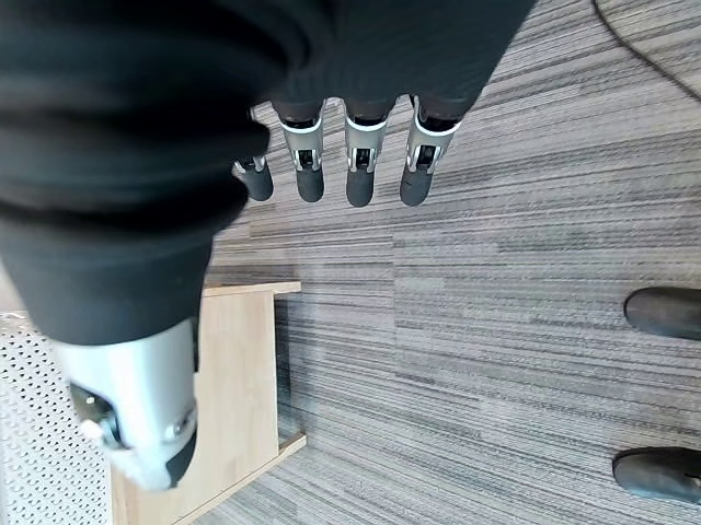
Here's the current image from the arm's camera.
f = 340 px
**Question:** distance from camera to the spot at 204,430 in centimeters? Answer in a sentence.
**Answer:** The camera is 56.6 cm from the spot at 204,430.

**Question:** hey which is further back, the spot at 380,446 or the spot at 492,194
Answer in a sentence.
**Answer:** The spot at 380,446 sits farther back.

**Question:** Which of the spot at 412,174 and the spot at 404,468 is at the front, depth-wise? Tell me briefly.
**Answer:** Going with the spot at 412,174.

